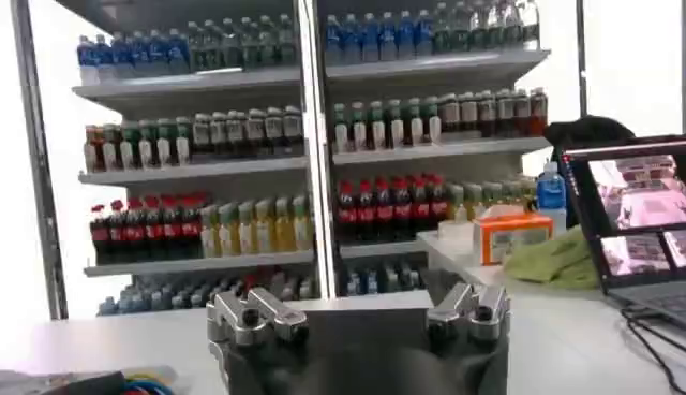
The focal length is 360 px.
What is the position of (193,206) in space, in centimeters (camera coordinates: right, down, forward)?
(-60.2, 0.9, 138.6)

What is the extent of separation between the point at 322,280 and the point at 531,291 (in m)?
0.766

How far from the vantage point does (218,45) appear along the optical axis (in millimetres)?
1378

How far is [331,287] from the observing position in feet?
4.098

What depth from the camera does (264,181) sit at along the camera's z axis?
1676mm

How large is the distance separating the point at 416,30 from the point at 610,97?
3.758ft

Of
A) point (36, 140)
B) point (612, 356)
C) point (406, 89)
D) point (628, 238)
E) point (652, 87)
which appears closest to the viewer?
point (612, 356)

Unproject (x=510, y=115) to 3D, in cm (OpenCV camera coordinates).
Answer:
(63.7, -34.5, 137.4)

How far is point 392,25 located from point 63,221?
2038mm

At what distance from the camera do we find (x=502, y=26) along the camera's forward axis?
1385 millimetres

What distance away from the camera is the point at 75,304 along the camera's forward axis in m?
2.005

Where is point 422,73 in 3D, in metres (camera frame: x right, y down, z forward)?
(0.299, -0.516, 1.399)

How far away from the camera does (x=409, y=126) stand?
54.47 inches

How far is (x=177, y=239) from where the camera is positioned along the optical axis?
137.4cm

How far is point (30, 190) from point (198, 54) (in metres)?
1.436

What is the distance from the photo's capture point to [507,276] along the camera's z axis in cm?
68.0

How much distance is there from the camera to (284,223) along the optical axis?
4.462 feet

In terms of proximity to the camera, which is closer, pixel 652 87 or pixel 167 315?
pixel 167 315

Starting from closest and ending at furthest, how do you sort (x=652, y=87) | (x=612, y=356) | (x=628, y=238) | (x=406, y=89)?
(x=612, y=356) < (x=628, y=238) < (x=406, y=89) < (x=652, y=87)

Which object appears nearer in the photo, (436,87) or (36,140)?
(36,140)

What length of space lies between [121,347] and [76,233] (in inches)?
76.28

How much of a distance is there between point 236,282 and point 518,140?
49.74 inches

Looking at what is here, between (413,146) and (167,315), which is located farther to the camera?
(413,146)
